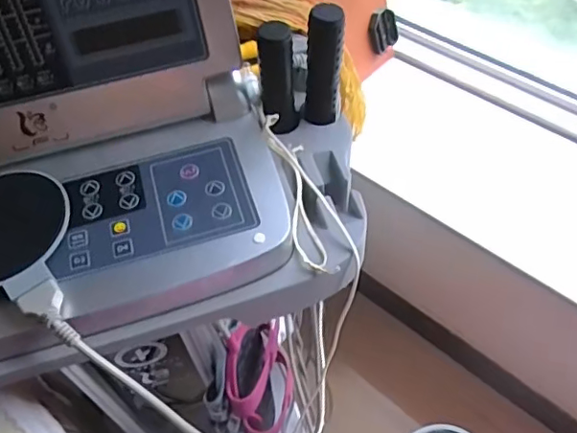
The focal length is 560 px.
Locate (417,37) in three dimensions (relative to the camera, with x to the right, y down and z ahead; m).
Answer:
(0.238, -0.330, 1.029)

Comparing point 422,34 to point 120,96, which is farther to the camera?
point 422,34

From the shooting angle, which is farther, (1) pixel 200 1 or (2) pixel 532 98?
(2) pixel 532 98

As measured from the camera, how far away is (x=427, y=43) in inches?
40.50

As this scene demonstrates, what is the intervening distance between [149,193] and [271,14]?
0.720ft

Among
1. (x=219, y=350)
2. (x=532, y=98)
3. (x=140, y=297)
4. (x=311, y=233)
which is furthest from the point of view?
(x=532, y=98)

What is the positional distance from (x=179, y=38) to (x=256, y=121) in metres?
0.091

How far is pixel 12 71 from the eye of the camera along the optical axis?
423 millimetres

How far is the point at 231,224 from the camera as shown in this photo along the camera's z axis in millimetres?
420

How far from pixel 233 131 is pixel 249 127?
14mm

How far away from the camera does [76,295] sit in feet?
1.296

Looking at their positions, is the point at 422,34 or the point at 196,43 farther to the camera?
the point at 422,34

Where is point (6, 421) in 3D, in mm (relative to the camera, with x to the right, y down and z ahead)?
(-309, 224, 610)

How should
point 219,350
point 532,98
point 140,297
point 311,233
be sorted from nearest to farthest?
point 140,297 → point 311,233 → point 219,350 → point 532,98

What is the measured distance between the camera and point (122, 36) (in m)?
0.432

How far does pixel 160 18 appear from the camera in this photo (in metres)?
0.431

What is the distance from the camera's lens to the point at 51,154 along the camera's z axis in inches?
18.06

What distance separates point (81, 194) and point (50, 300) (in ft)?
0.333

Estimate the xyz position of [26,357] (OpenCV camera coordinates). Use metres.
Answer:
(-0.186, 0.100, 0.397)

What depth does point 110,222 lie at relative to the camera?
426mm

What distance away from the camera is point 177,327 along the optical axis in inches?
16.19

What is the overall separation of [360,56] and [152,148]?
0.609 m

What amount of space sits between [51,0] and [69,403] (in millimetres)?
702
